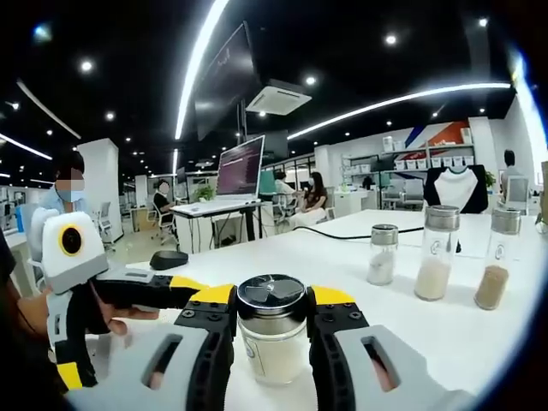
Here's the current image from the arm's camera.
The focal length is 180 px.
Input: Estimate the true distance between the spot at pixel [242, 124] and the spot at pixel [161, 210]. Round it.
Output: Approximately 2.79 m
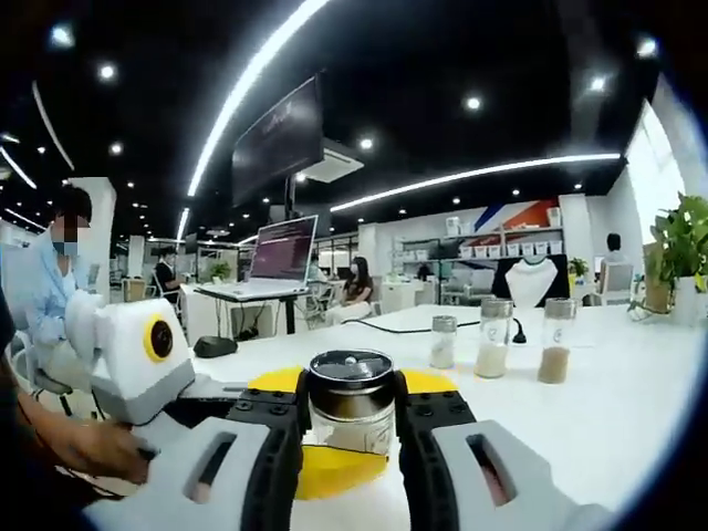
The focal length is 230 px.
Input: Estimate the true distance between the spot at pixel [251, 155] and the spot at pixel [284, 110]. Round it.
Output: Approximately 0.25 m
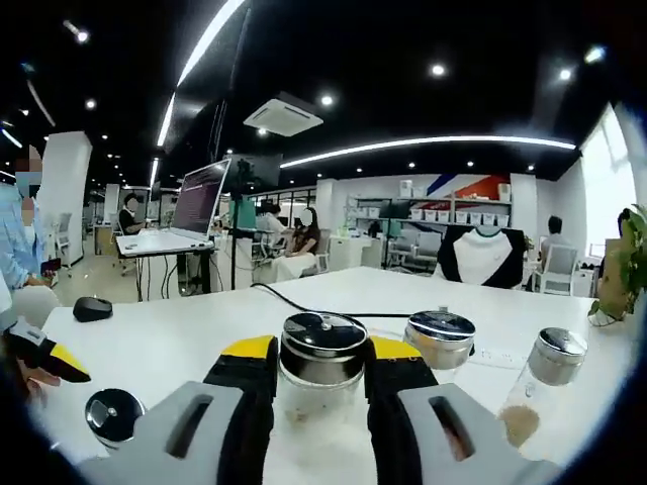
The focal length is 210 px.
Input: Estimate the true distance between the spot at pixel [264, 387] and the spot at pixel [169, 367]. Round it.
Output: Approximately 0.17 m
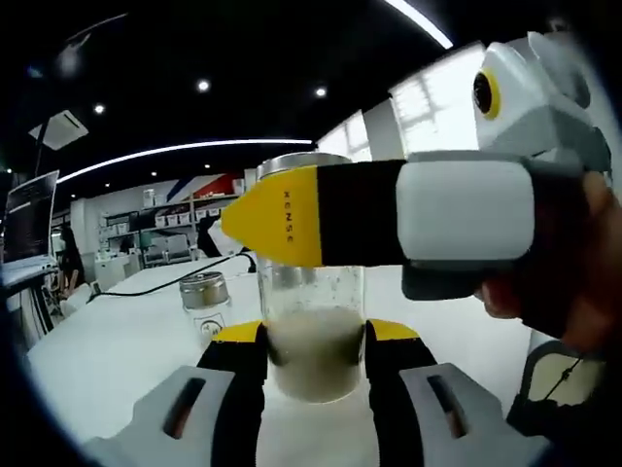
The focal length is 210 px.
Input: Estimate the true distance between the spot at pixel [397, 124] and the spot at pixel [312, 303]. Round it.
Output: Approximately 2.62 m
